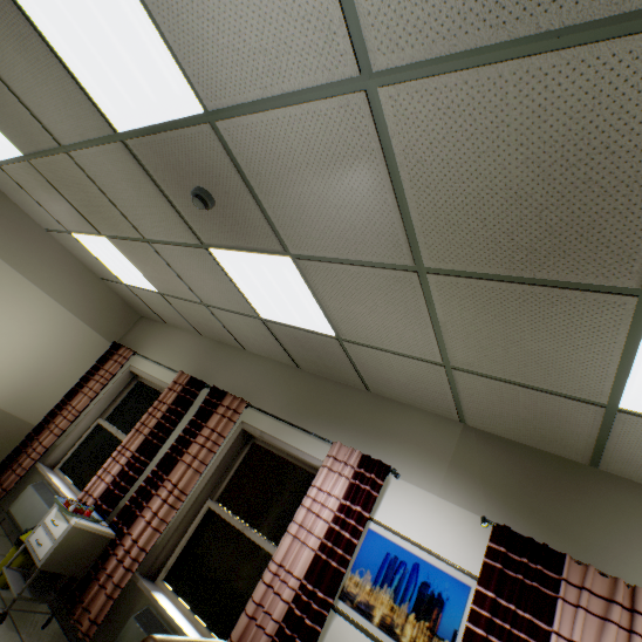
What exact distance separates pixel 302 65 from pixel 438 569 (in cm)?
336

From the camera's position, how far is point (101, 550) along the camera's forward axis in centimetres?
382

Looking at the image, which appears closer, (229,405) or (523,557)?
(523,557)

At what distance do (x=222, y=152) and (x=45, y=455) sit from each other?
5.55 meters

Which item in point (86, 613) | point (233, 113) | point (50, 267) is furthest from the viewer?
point (50, 267)

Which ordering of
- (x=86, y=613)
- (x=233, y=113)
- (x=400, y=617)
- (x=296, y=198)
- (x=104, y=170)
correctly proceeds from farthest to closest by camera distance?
(x=86, y=613) → (x=104, y=170) → (x=400, y=617) → (x=296, y=198) → (x=233, y=113)

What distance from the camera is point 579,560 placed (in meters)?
2.57

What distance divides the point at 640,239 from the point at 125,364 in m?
6.57

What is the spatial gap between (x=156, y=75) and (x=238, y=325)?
9.47 ft

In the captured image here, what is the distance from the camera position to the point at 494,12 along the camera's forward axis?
1.06 metres

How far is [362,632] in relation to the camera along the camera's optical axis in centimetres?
278

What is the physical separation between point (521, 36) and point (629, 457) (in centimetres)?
271

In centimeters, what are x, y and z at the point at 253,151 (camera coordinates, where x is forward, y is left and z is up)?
(204, 37, 92)

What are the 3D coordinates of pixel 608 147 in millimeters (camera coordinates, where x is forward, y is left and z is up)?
(1173, -928, 561)

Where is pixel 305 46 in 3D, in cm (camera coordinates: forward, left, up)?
(143, 6, 106)

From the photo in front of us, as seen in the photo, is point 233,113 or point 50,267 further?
point 50,267

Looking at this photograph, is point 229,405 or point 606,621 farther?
point 229,405

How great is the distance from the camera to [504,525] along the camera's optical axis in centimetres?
270

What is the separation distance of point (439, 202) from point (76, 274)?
6.21 metres

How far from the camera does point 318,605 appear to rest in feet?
9.37

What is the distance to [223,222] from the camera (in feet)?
9.19

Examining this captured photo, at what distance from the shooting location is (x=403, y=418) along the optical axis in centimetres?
373

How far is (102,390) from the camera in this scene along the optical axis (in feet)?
19.6
